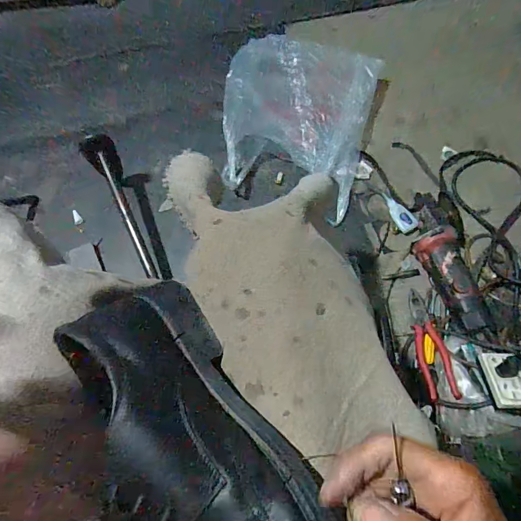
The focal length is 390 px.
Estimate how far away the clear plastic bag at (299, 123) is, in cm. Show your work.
Opposite edges: (373, 57), (334, 225)
True span parallel to the image plane: about 34.7 cm
Span in pixels = sqrt((373 - 334)^2 + (225 - 57)^2) = 172 px
Distance = focal length * true span / span in pixels = 390 * 34.7 / 172 = 78.7 cm
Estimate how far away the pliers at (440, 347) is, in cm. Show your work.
Opposite edges: (418, 293), (455, 399)
True span parallel to the image plane: about 19.7 cm
Span in pixels = sqrt((455 - 418)^2 + (399 - 293)^2) = 112 px
Distance = focal length * true span / span in pixels = 390 * 19.7 / 112 = 68.6 cm
